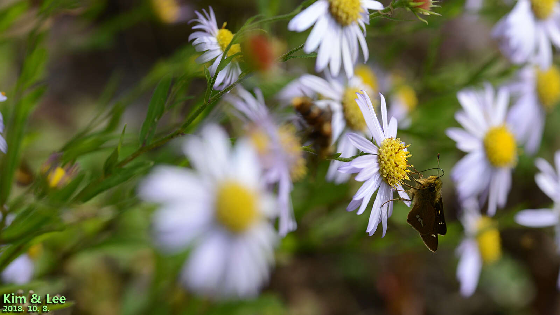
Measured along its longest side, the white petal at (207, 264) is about 11 mm.
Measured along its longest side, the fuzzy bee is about 15 mm.
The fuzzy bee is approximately 6 mm in width.
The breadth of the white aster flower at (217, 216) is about 30 mm.
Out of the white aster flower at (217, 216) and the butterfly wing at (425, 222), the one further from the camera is the butterfly wing.
